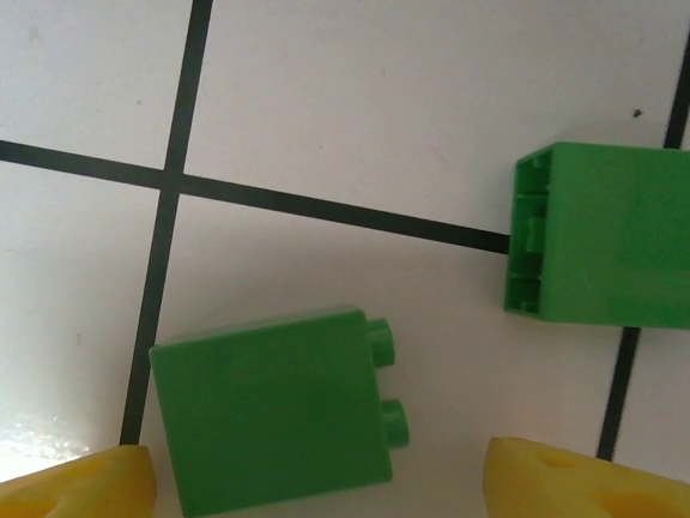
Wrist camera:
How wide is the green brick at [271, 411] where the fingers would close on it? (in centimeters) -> 4 cm
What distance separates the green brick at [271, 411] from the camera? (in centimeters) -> 8 cm
